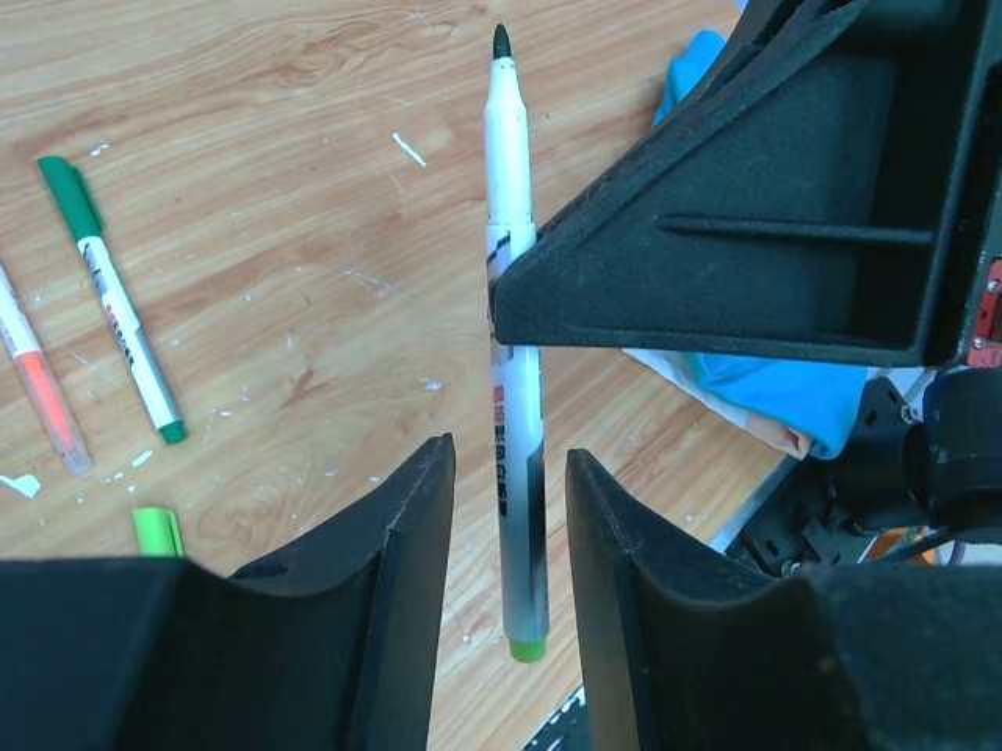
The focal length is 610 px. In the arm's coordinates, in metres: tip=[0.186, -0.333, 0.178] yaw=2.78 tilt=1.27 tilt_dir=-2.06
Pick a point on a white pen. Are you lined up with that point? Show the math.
White pen: at (517, 366)
Going straight down, the gripper lands at: (507, 457)
Error right in the image ~ -0.012 m
Error up in the image ~ 0.009 m
Image right, in the arm's axes = (cos(yaw), sin(yaw)) = (cos(2.78), sin(2.78)) = (-0.935, 0.354)
Image up, in the arm's axes = (-sin(yaw), cos(yaw)) = (-0.354, -0.935)
Move = error right * image right + error up * image up = -0.012 * (-0.935, 0.354) + 0.009 * (-0.354, -0.935) = (0.008, -0.013) m
Goal = tip + move = (0.186, -0.333) + (0.008, -0.013) = (0.194, -0.346) m
Distance to move = sqrt(0.008**2 + (-0.013)**2) = 0.015 m
Lined up (within 0.02 m)? 0.015 < 0.02, so yes
